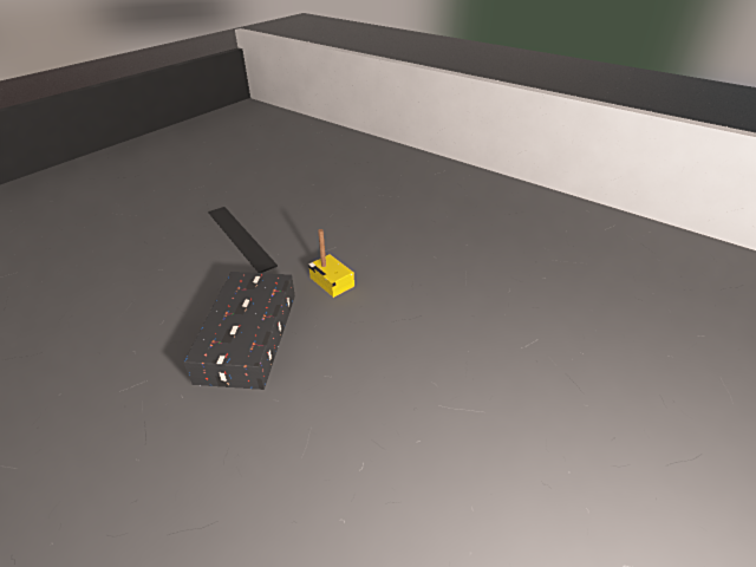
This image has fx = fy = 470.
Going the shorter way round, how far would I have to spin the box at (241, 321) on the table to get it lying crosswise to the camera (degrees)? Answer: 85
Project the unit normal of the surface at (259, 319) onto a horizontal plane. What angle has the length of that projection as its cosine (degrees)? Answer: 90
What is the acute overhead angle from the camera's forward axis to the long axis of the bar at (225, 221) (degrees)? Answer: 36
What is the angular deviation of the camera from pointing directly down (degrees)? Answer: 50
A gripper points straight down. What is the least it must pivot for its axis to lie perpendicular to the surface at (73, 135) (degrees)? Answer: 90
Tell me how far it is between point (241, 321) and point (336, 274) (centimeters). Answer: 16.6
